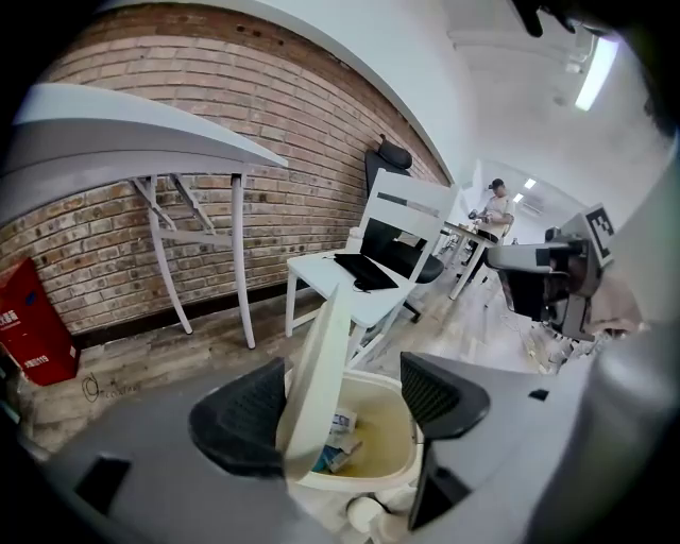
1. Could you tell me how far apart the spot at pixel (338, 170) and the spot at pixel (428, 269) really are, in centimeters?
76 cm
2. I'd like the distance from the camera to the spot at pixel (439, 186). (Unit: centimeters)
51 cm
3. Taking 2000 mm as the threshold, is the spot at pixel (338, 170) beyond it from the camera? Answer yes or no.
no
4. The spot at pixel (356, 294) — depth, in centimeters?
47 cm
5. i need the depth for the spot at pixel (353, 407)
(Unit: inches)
15 in
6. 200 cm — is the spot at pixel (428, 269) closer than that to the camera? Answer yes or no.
yes
